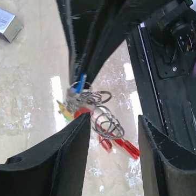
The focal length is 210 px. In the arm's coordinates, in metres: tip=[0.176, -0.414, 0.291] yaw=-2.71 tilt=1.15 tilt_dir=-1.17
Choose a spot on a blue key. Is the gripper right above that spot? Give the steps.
Blue key: pixel (79, 83)
Spot straight below the gripper: (108, 139)
Offset right in the picture ≈ -0.026 m
Offset up in the picture ≈ 0.027 m
Picture right, in the arm's axes = (cos(yaw), sin(yaw)) = (cos(-2.71), sin(-2.71)) = (-0.908, -0.418)
Picture up, in the arm's axes = (-sin(yaw), cos(yaw)) = (0.418, -0.908)
Move = offset right · picture right + offset up · picture up = -0.026 · (-0.908, -0.418) + 0.027 · (0.418, -0.908) = (0.035, -0.014) m
Target = tip + move = (0.176, -0.414) + (0.035, -0.014) = (0.211, -0.428) m
Distance to move = √(0.035² + (-0.014)²) = 0.038 m
Lined up (within 0.02 m)? 0.038 ≥ 0.02, so no
